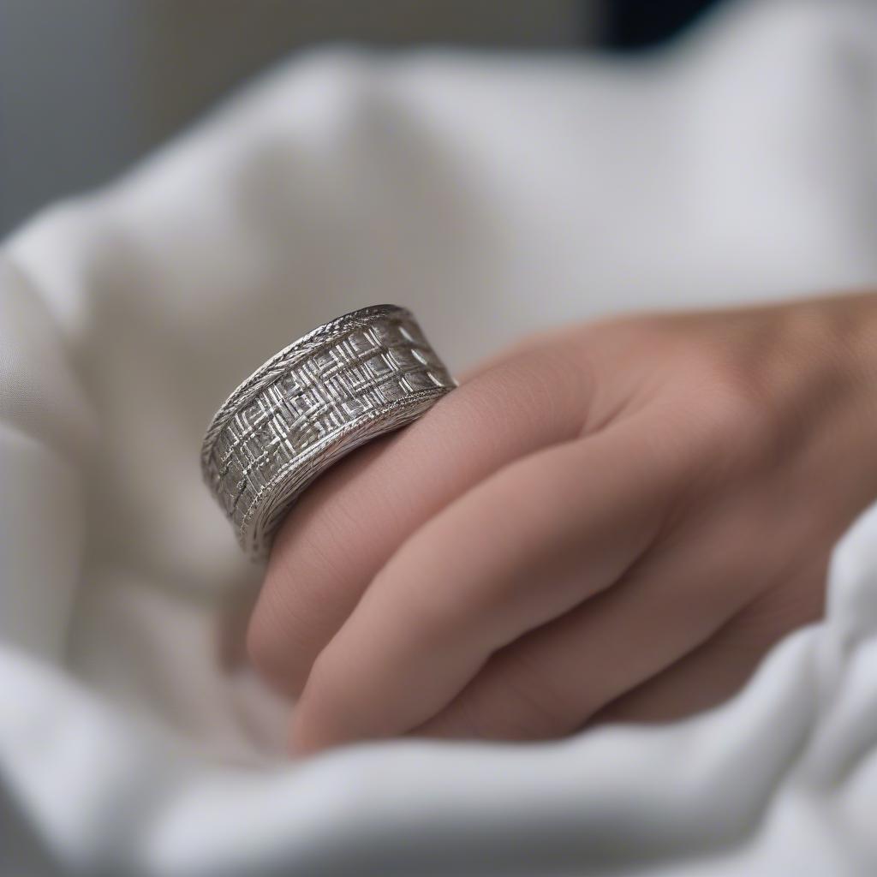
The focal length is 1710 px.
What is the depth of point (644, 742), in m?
0.115
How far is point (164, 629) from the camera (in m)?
0.149
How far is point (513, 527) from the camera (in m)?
0.123
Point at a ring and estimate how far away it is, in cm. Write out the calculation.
Position in the image: (315, 413)
Edges: (215, 498), (418, 325)
Apparent size = sqrt((418 - 215)^2 + (498 - 325)^2) = 267 px
Real size ≈ 2.2 cm
Depth = focal length * real size / apparent size = 1710 * 2.2 / 267 = 14.1 cm
